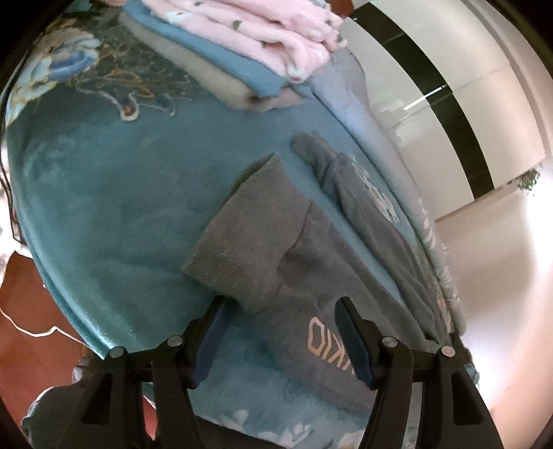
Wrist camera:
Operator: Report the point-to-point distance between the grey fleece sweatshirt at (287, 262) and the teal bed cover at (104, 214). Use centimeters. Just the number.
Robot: 13.1
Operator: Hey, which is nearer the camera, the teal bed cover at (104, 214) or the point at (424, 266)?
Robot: teal bed cover at (104, 214)
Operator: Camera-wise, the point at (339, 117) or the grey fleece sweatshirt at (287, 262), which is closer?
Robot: grey fleece sweatshirt at (287, 262)
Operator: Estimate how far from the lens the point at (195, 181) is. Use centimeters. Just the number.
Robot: 13.7
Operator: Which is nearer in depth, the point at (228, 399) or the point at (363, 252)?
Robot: point at (228, 399)
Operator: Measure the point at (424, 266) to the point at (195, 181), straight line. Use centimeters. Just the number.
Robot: 73.7
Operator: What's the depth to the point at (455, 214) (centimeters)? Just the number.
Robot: 286.9
